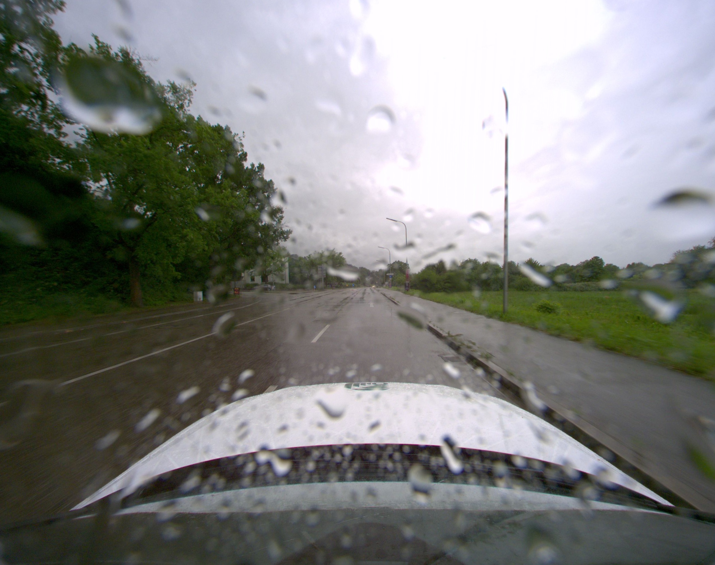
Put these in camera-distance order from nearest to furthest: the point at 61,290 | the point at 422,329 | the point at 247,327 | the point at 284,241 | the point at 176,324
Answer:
the point at 422,329
the point at 247,327
the point at 176,324
the point at 61,290
the point at 284,241

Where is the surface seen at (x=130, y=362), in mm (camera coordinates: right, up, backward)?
(-4701, -1633, -5431)

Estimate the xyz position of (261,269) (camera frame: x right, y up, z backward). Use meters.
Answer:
(-27.56, 3.01, -72.74)

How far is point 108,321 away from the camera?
41.0 ft

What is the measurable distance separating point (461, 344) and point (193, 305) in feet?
72.8

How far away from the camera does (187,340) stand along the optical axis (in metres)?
7.48

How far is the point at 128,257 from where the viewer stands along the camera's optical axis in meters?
17.2

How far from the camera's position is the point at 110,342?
7.24m

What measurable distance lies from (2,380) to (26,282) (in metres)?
15.1

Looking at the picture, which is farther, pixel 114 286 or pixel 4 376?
pixel 114 286

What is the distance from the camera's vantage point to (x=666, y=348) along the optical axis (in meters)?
4.28

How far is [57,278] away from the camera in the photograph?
15902 millimetres

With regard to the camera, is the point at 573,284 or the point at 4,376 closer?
the point at 4,376

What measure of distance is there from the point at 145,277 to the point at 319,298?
14.4 m

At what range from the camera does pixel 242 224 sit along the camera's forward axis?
27.3 metres

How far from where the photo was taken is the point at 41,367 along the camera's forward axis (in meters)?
5.09

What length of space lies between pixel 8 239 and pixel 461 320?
22.5 metres

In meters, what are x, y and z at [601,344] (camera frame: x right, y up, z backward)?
(4.49, -1.18, -5.02)

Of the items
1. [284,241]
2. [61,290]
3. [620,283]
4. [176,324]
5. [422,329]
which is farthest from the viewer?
[620,283]

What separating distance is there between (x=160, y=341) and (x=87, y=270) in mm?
17529

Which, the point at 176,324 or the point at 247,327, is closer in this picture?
the point at 247,327

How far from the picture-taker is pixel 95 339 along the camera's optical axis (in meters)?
7.80

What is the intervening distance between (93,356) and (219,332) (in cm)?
298
